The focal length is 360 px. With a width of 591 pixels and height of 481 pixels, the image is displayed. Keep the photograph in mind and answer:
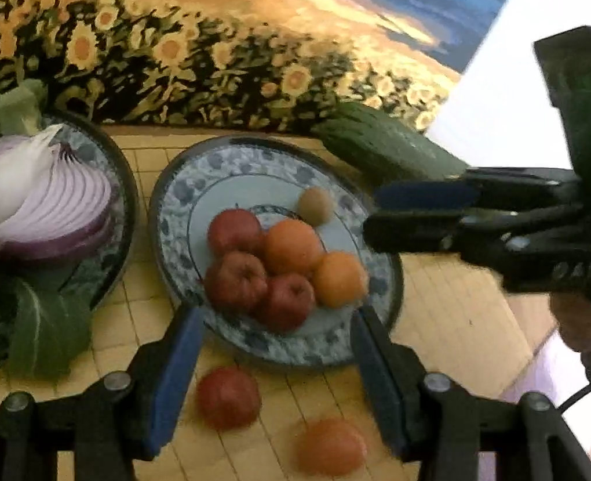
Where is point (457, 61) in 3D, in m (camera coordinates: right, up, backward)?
(0.189, 0.200, -0.338)

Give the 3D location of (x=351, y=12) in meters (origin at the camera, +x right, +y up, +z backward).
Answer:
(0.048, 0.183, -0.242)

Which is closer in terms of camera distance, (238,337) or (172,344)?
(172,344)

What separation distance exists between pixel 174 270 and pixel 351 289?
3.96 inches

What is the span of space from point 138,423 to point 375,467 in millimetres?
169

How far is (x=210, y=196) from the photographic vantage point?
227mm

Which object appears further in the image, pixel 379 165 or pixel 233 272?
pixel 379 165

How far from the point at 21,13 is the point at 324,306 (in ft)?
0.88

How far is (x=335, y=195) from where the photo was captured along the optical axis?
0.924 ft

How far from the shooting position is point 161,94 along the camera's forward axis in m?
0.23

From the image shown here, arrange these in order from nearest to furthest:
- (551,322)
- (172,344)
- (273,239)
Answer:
(172,344)
(273,239)
(551,322)

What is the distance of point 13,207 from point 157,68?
15.3 centimetres

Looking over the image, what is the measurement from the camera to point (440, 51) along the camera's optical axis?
0.32 meters

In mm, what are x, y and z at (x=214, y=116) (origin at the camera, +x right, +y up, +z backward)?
(-67, 101, -274)

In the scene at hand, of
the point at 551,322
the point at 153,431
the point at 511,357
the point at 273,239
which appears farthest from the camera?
the point at 551,322

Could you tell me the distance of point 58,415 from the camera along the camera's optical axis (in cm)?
6.3

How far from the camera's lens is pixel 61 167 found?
0.14 metres

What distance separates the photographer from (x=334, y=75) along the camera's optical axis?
0.957ft

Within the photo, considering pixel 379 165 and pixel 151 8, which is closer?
pixel 151 8

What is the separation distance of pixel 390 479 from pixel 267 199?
20.6 centimetres

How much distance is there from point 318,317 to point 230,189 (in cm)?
10.4

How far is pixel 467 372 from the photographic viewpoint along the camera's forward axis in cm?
25.5

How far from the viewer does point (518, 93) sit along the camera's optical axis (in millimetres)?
372
